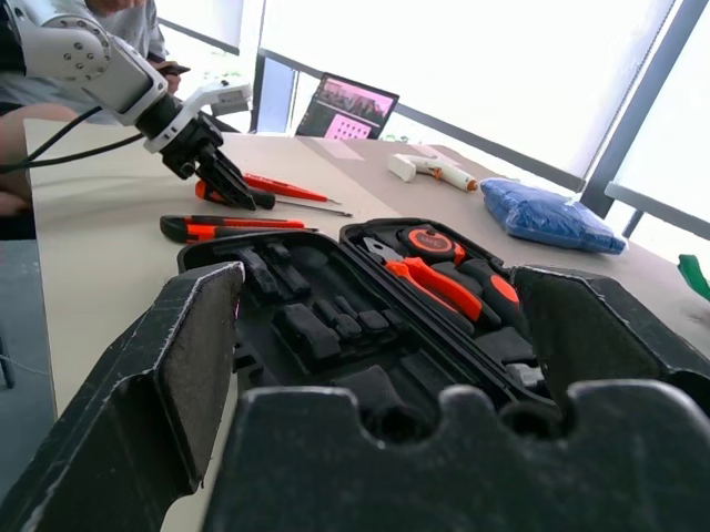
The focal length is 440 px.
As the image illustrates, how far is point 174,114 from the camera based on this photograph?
402 millimetres

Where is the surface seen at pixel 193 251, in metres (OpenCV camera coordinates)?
(-0.118, -0.010, 0.328)

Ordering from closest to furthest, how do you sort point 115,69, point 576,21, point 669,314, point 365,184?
1. point 115,69
2. point 669,314
3. point 365,184
4. point 576,21

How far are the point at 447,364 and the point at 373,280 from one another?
3.57 inches

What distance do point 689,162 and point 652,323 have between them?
0.885 meters

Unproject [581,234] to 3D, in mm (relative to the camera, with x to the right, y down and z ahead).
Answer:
(297, -38, 563)

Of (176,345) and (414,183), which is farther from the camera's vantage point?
(414,183)

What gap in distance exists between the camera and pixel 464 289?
0.361 metres

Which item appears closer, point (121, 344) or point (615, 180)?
point (121, 344)

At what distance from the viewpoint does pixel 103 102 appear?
0.371 meters

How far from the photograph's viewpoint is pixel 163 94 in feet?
1.295

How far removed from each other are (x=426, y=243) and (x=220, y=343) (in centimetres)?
36.5

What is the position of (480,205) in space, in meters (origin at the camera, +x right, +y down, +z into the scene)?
(0.198, -0.089, 0.671)

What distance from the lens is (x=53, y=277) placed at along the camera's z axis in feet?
1.004

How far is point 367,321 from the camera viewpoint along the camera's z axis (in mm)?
302

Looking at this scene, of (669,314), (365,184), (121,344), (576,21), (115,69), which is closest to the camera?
(121,344)

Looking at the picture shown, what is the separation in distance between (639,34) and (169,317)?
0.968 m

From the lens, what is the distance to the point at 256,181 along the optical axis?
1.643 ft

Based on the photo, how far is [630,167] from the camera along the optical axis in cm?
80.9

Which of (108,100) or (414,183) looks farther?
(414,183)

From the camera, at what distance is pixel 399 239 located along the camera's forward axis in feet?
1.432

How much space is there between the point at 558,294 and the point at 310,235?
12.62 inches

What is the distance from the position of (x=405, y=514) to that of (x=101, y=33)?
1.351 feet
